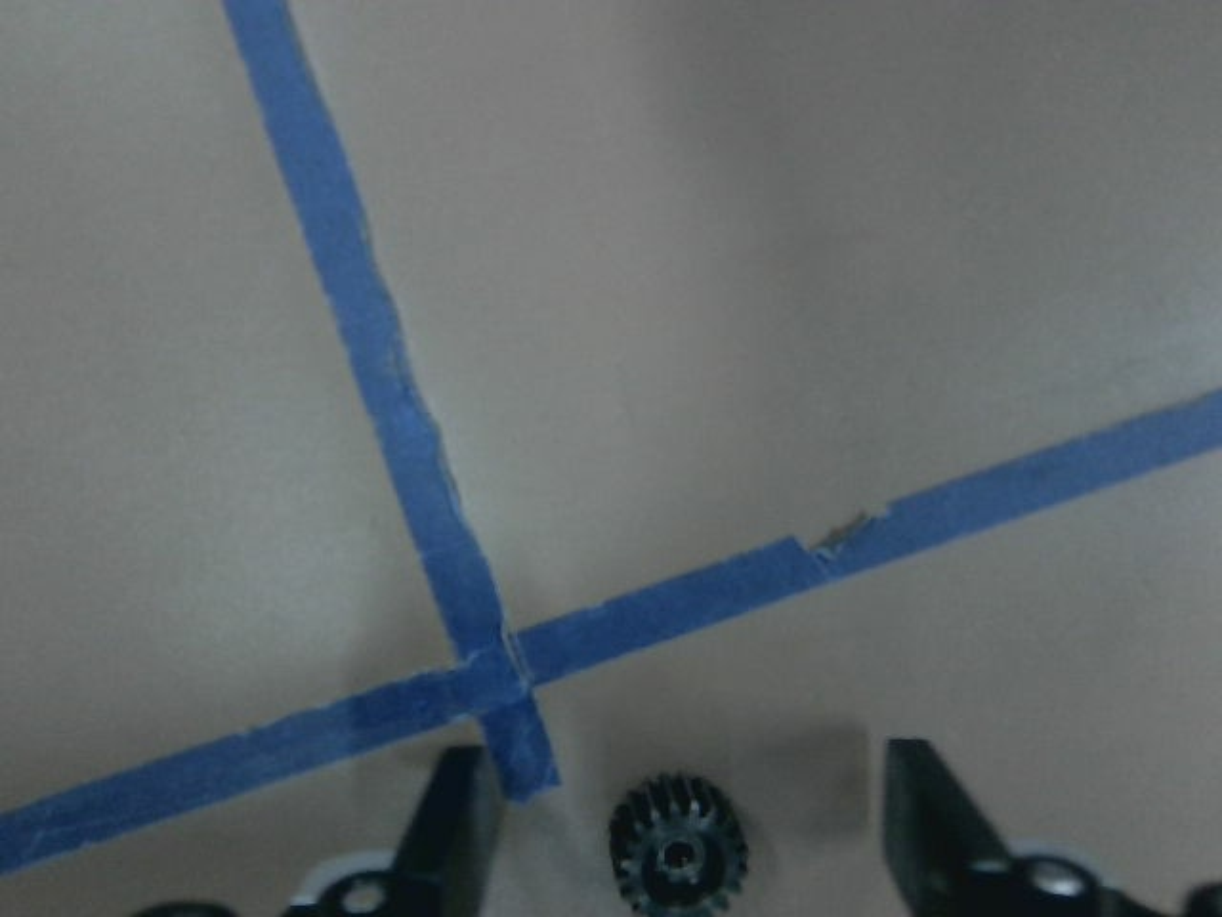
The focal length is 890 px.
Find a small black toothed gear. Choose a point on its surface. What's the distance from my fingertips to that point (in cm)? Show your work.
Where the fingertips would meet: at (684, 779), depth ≈ 16.0 cm
Small black toothed gear: at (676, 835), depth ≈ 14.7 cm
Ahead = object depth - fingertip depth = 14.7 - 16.0 = -1.3 cm
Right of the fingertips ≈ -0.2 cm
Down from the fingertips ≈ 0.4 cm
Total distance = sqrt(ahead^2 + right^2 + down^2) = sqrt((-1.3)^2 + (-0.2)^2 + 0.4^2) = 1.4 cm
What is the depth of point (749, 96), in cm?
14.0
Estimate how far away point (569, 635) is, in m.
0.147
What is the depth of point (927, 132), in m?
0.143
